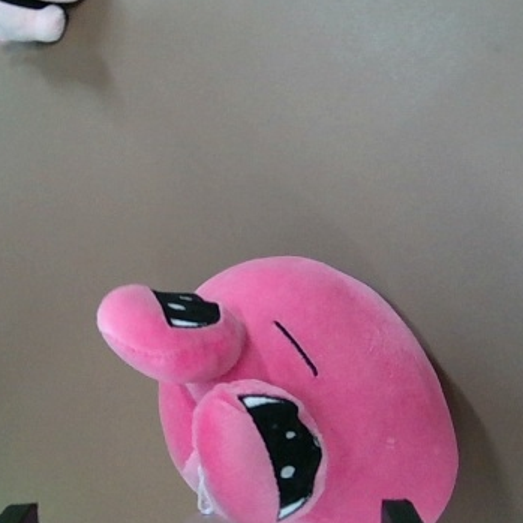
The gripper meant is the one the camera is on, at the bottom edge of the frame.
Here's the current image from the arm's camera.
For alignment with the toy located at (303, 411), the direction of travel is right.
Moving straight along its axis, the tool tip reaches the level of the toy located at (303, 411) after 0.078 m.
